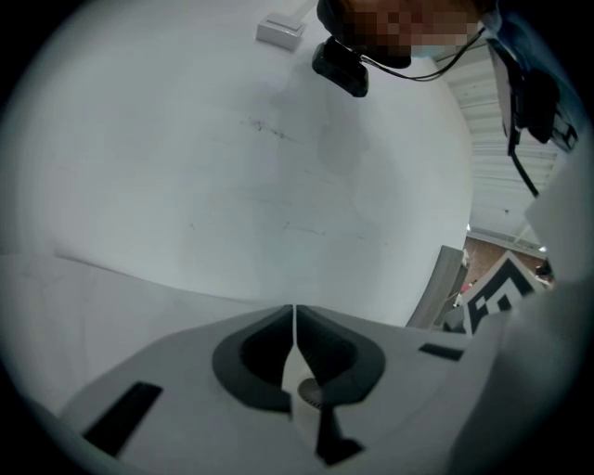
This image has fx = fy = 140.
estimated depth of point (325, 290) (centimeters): 31
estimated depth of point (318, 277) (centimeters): 29
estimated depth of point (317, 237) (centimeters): 27
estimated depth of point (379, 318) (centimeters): 44
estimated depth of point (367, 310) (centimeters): 39
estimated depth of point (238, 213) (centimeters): 21
